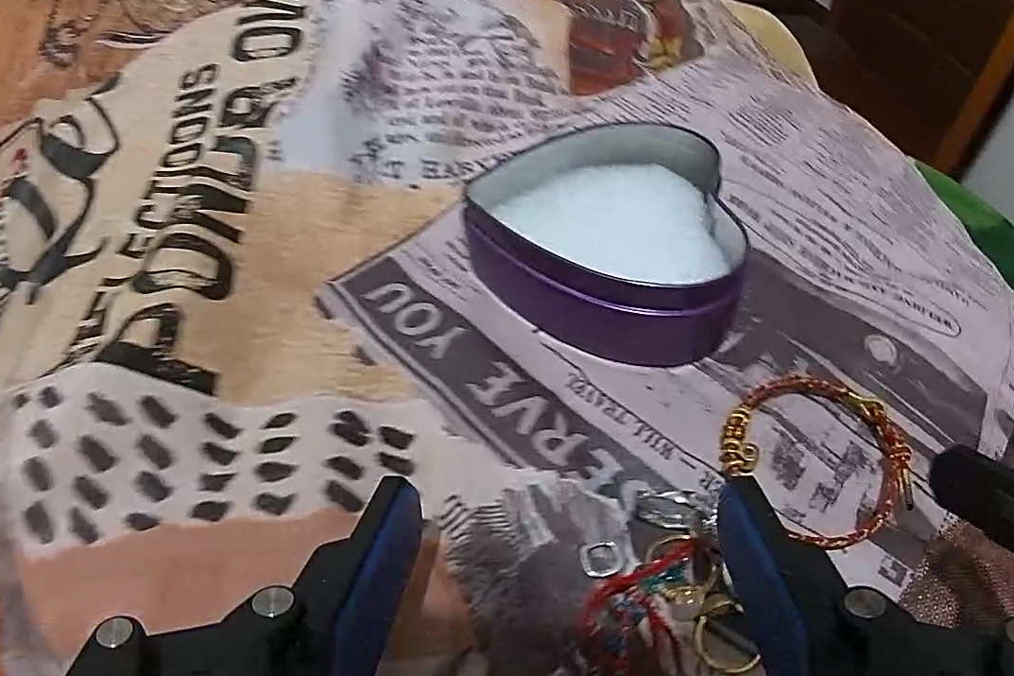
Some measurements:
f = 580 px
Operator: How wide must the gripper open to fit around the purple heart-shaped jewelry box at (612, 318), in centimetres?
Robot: 8.8 centimetres
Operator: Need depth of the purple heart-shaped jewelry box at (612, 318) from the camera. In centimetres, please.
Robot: 17.7 centimetres
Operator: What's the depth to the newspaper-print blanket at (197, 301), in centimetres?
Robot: 15.4 centimetres
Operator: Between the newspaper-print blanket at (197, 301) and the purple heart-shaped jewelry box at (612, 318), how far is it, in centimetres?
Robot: 13.1 centimetres
